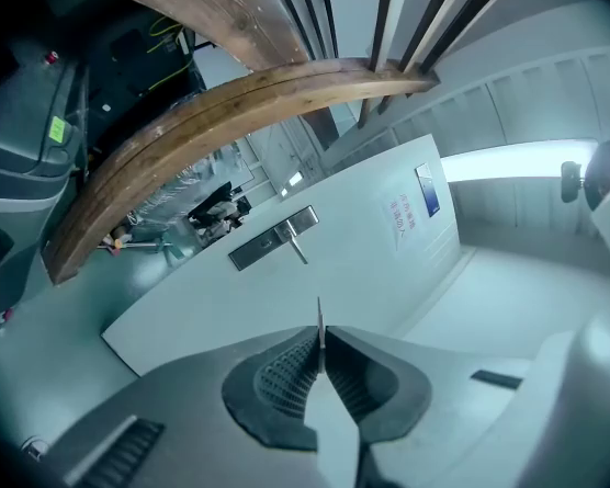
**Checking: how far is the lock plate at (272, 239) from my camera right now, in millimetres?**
584 millimetres

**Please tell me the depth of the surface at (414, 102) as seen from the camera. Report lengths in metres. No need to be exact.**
0.90 metres

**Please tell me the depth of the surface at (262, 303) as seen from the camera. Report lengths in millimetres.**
614 millimetres

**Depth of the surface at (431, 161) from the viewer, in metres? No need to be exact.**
0.74 metres

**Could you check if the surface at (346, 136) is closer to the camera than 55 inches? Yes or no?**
no

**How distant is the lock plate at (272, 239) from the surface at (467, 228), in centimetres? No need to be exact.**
167 centimetres

